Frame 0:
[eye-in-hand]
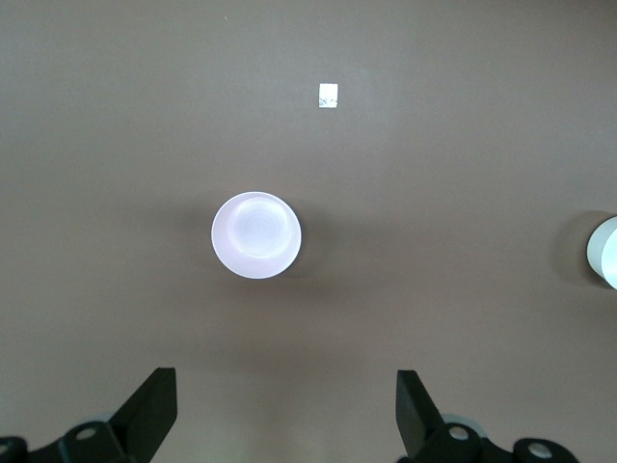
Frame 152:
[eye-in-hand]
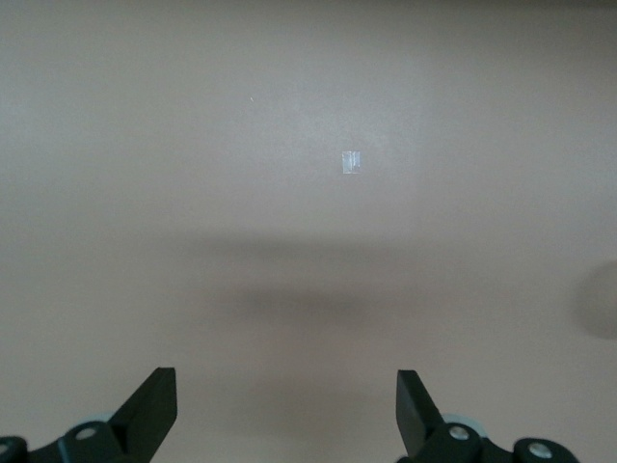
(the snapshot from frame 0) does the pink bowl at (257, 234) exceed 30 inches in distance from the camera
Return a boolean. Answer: False
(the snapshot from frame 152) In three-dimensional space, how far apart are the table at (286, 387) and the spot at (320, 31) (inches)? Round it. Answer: Looks like 20 inches.
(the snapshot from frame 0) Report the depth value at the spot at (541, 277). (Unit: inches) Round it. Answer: The camera is 23 inches from the spot at (541, 277).
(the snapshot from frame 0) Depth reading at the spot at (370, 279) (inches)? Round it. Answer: About 22 inches.
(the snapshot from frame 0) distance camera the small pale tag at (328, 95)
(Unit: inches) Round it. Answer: The depth is 20 inches.
